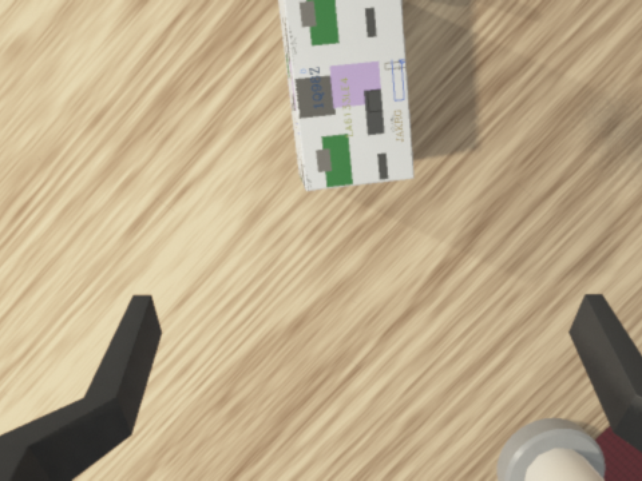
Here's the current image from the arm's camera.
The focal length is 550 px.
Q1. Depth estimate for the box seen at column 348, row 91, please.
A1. about 12 inches

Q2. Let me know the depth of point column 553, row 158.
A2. about 17 inches

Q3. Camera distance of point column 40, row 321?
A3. about 16 inches

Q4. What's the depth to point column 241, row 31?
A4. about 15 inches

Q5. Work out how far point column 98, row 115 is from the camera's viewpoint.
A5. about 15 inches

